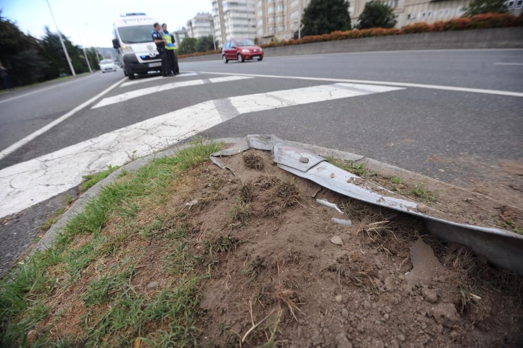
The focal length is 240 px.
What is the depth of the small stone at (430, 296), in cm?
105.0
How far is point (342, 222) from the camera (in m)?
1.417
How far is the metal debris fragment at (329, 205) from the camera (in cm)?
155.4
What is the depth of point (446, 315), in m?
0.992
